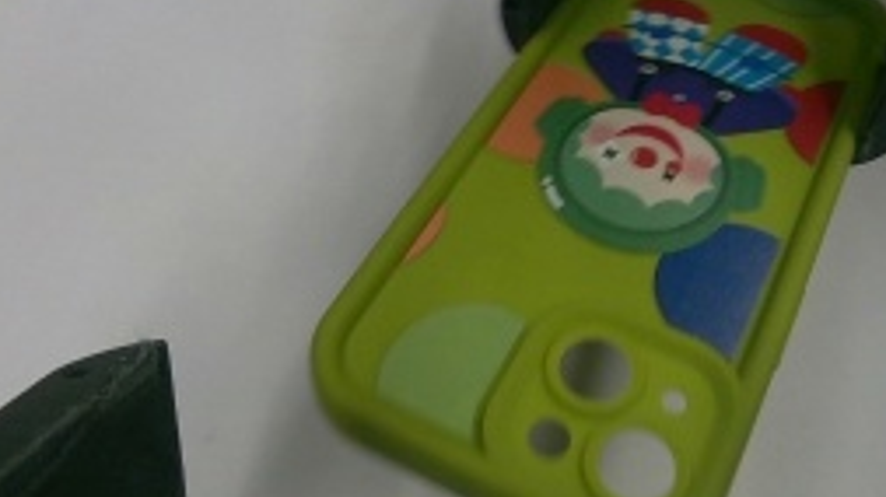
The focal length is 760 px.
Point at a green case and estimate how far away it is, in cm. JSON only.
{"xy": [551, 337], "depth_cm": 13.3}
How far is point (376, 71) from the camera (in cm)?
27.5
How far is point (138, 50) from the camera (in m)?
0.282
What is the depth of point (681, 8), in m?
0.178
